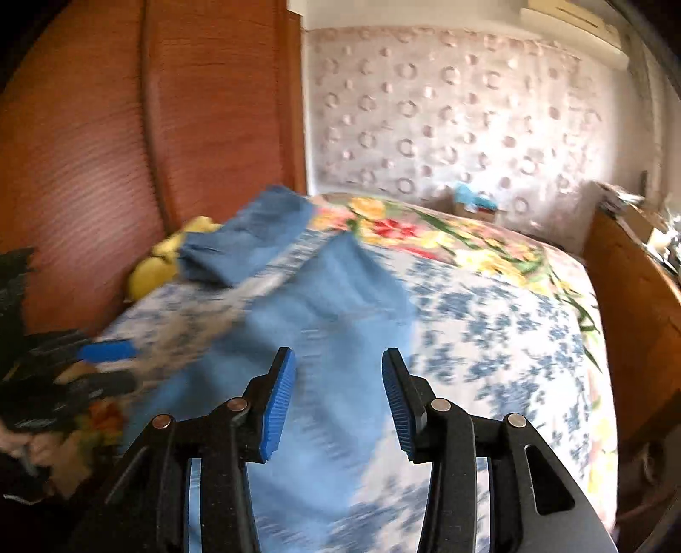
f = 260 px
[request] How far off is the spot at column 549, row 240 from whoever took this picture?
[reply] Approximately 59.3 inches.
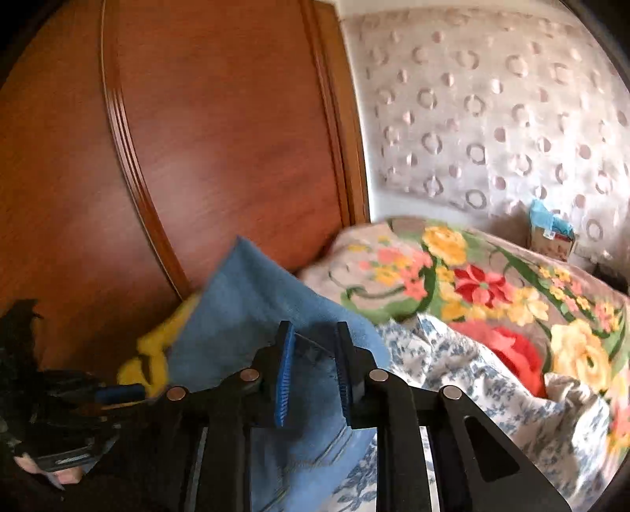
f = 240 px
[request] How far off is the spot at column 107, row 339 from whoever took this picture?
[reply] Approximately 16.3 inches.
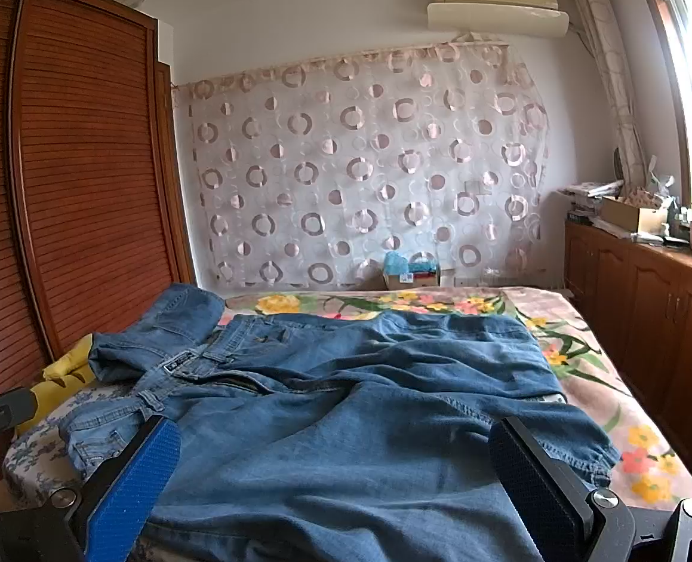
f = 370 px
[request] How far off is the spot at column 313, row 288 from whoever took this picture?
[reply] Approximately 90.8 inches.
